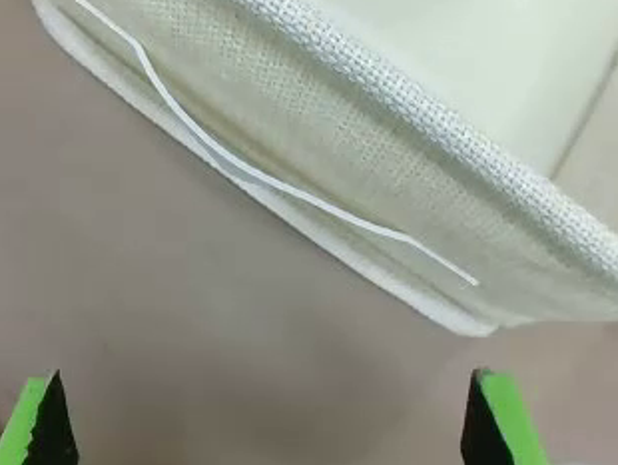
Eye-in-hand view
[request] What's the distance to the point at (575, 374) from the camera position? Answer in cm. Digits only.
[reply] 27.8
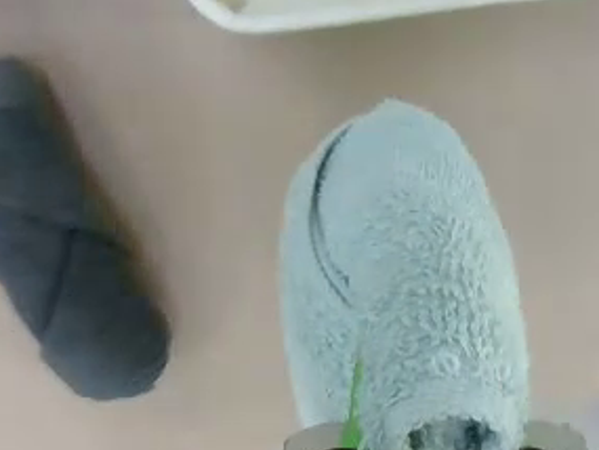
[request] What's the distance to the point at (181, 17) from the camera position? Answer in cm. Digits only.
[reply] 43.3
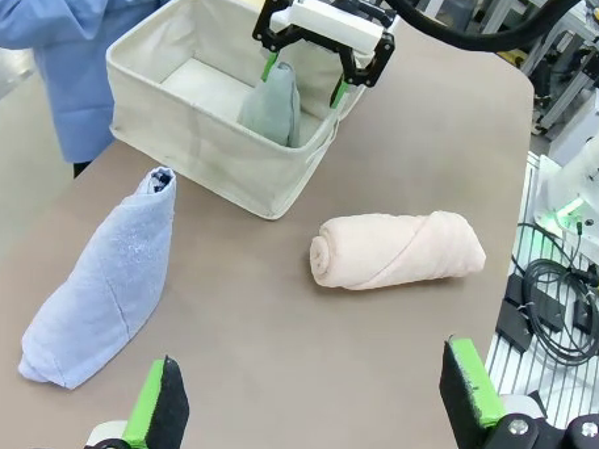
[request] What's the distance to the point at (93, 57) from the camera position? Answer in cm. Digits only.
[reply] 66.6
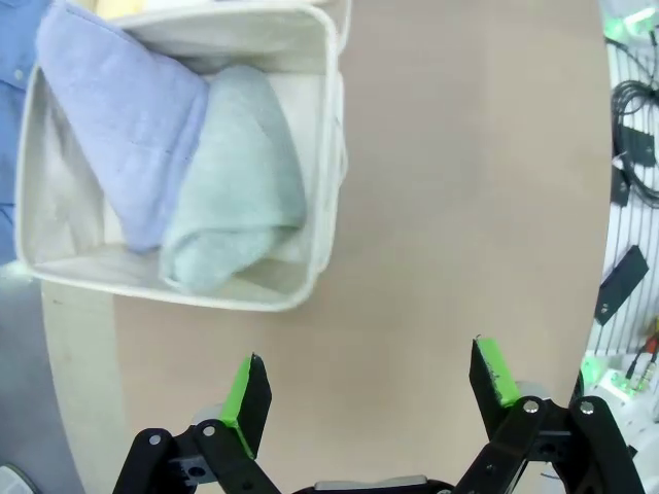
[request] What's the distance to the point at (128, 160) from the camera position? Answer in cm. Digits only.
[reply] 28.7
